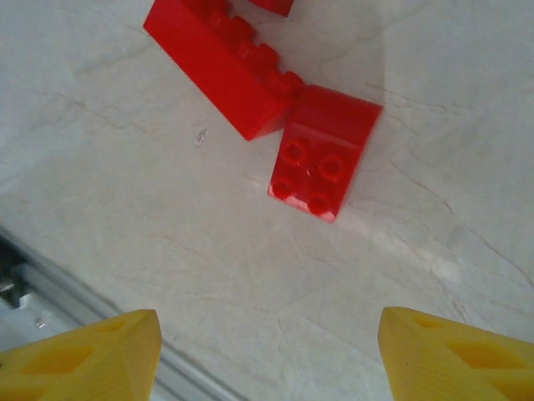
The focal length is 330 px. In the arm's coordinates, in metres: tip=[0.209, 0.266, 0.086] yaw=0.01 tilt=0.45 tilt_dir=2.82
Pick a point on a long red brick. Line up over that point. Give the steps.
Long red brick: pixel (221, 63)
Spot straight below the gripper: (332, 230)
Error right in the image ~ -0.036 m
Error up in the image ~ 0.073 m
Image right, in the arm's axes = (cos(yaw), sin(yaw)) = (cos(0.01), sin(0.01)) = (1.000, 0.010)
Image up, in the arm's axes = (-sin(yaw), cos(yaw)) = (-0.010, 1.000)
Move = error right * image right + error up * image up = -0.036 * (1.000, 0.010) + 0.073 * (-0.010, 1.000) = (-0.037, 0.073) m
Target = tip + move = (0.209, 0.266) + (-0.037, 0.073) = (0.172, 0.339) m
Distance to move = sqrt((-0.037)**2 + 0.073**2) = 0.082 m
Already lined up (within 0.02 m)? 0.082 >= 0.02, so no
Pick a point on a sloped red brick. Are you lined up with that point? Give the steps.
Sloped red brick: pixel (321, 154)
Spot straight below the gripper: (332, 230)
Error right in the image ~ -0.001 m
Error up in the image ~ 0.040 m
Image right, in the arm's axes = (cos(yaw), sin(yaw)) = (cos(0.01), sin(0.01)) = (1.000, 0.010)
Image up, in the arm's axes = (-sin(yaw), cos(yaw)) = (-0.010, 1.000)
Move = error right * image right + error up * image up = -0.001 * (1.000, 0.010) + 0.040 * (-0.010, 1.000) = (-0.001, 0.040) m
Target = tip + move = (0.209, 0.266) + (-0.001, 0.040) = (0.208, 0.306) m
Distance to move = sqrt((-0.001)**2 + 0.040**2) = 0.040 m
Lined up (within 0.02 m)? 0.040 >= 0.02, so no
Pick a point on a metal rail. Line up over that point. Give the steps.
Metal rail: pixel (50, 292)
Spot straight below the gripper: (332, 230)
Error right in the image ~ -0.262 m
Error up in the image ~ -0.109 m
Image right, in the arm's axes = (cos(yaw), sin(yaw)) = (cos(0.01), sin(0.01)) = (1.000, 0.010)
Image up, in the arm's axes = (-sin(yaw), cos(yaw)) = (-0.010, 1.000)
Move = error right * image right + error up * image up = -0.262 * (1.000, 0.010) + (-0.109) * (-0.010, 1.000) = (-0.261, -0.112) m
Target = tip + move = (0.209, 0.266) + (-0.261, -0.112) = (-0.052, 0.154) m
Distance to move = sqrt((-0.261)**2 + (-0.112)**2) = 0.284 m
Already lined up (within 0.02 m)? 0.284 >= 0.02, so no
